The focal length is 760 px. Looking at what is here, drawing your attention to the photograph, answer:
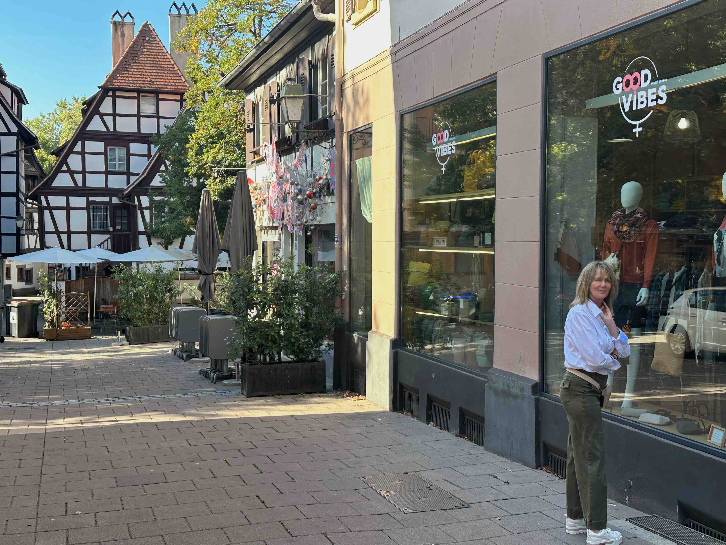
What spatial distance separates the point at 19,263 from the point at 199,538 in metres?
43.8

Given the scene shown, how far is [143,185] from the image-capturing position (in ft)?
123

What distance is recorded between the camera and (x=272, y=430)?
766cm

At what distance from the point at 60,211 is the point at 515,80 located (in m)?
36.0

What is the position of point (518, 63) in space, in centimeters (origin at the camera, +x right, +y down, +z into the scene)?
(128, -172, 629)

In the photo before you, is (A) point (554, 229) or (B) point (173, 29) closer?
(A) point (554, 229)

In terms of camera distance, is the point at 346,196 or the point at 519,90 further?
the point at 346,196

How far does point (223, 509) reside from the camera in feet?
16.5

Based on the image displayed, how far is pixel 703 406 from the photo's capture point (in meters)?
4.68

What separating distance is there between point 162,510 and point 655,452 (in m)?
3.17

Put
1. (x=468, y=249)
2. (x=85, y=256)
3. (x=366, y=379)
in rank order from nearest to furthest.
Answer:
(x=468, y=249)
(x=366, y=379)
(x=85, y=256)

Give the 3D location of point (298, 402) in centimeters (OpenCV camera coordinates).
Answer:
(-80, 161, 944)

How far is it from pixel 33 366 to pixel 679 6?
42.1 ft

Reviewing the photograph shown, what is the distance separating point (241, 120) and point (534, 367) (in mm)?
20505

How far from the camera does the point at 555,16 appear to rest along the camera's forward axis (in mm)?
5766

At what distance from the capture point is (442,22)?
760 centimetres

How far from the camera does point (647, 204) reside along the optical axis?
523 centimetres

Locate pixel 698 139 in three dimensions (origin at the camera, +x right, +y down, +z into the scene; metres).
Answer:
(2.09, -0.83, 4.77)

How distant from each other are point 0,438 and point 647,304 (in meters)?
5.99

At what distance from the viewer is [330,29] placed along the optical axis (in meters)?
12.8

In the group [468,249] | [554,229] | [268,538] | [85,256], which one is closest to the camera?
[268,538]

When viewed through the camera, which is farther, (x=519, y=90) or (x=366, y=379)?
(x=366, y=379)

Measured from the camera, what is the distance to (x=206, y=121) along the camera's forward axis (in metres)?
25.8
